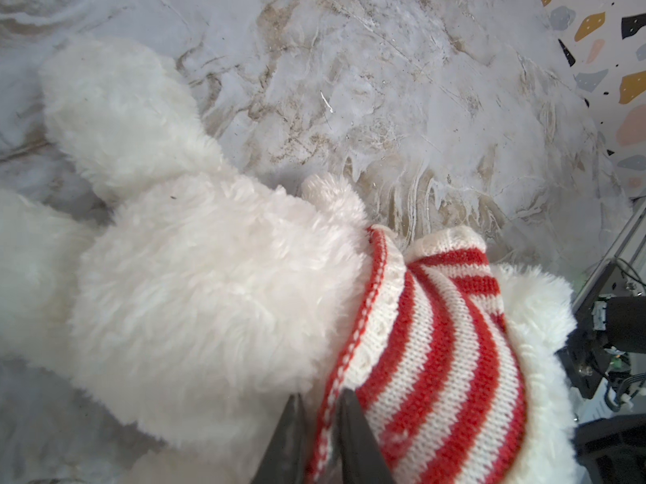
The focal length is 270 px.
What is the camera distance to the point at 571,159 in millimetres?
410

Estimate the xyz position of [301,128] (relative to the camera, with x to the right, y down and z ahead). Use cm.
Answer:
(-1.7, -8.5, 22.3)

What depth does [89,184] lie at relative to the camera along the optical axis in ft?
0.513

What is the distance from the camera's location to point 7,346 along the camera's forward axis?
0.347 ft

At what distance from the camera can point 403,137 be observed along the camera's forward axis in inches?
10.61

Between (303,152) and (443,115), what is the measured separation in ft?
0.587

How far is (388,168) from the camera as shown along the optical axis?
9.99 inches

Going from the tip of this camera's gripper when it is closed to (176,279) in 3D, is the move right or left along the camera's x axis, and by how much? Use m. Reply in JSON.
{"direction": "left", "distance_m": 0.049}

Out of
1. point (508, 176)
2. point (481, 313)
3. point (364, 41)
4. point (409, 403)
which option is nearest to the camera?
point (409, 403)

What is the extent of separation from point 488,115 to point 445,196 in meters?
0.139

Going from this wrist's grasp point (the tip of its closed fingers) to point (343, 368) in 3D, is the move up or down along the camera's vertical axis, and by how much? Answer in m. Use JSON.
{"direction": "up", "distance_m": 0.017}

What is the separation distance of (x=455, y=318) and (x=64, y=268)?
154 millimetres

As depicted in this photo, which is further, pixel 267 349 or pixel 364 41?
pixel 364 41

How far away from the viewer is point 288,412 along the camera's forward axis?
0.079 m

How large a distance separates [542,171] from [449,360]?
1.279 ft

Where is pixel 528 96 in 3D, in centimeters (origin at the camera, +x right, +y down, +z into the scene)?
(28.5, -18.8, 38.7)

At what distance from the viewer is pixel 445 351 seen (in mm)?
96

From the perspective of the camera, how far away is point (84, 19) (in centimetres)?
17.3

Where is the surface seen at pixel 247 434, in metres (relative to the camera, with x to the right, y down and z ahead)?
(-0.026, 0.061, 0.089)

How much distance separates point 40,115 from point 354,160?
203 mm

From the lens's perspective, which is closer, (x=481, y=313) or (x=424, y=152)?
(x=481, y=313)

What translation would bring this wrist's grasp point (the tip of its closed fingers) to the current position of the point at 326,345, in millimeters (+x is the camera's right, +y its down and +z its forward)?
(3, -22, 1)

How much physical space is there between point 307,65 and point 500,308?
0.225m

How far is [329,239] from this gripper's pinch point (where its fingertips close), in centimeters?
5.9

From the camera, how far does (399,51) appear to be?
29.0 centimetres

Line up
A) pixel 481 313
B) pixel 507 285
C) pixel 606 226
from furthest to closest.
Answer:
pixel 606 226, pixel 507 285, pixel 481 313

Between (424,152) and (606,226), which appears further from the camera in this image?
(606,226)
